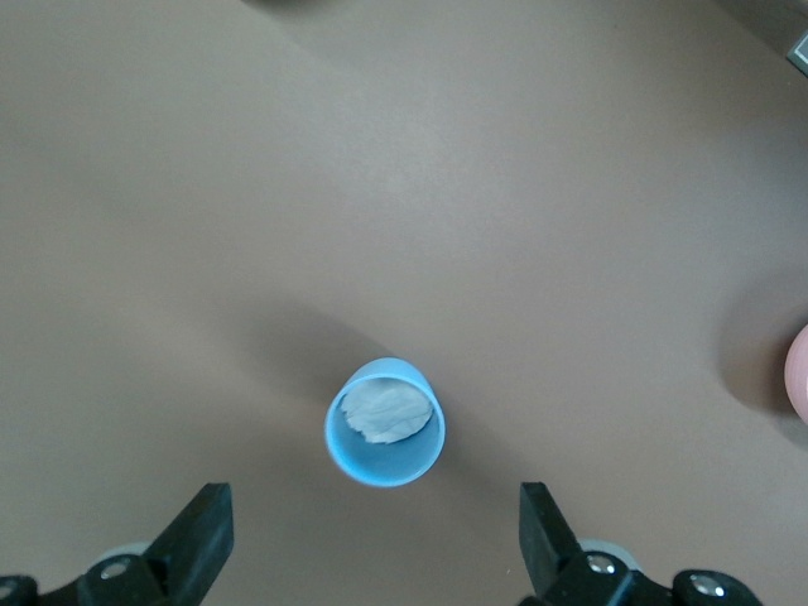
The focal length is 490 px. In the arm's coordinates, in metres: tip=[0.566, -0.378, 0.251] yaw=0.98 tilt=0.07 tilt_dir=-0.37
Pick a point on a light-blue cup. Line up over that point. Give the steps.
Light-blue cup: at (385, 466)
Spot straight below the gripper: (391, 334)
Gap right in the picture ≈ -0.005 m
Gap up in the picture ≈ -0.078 m
Picture right, in the arm's axes = (cos(yaw), sin(yaw)) = (cos(0.98), sin(0.98)) = (0.557, 0.830)
Picture up, in the arm's axes = (-sin(yaw), cos(yaw)) = (-0.830, 0.557)
Move = gap right × picture right + gap up × picture up = -0.005 × (0.557, 0.830) + (-0.078) × (-0.830, 0.557) = (0.062, -0.048) m
Goal = tip + move = (0.566, -0.378) + (0.062, -0.048) = (0.628, -0.426) m
Length of the move = √(0.062² + (-0.048)²) = 0.078 m
Already lined up (within 0.02 m)? 0.078 ≥ 0.02, so no
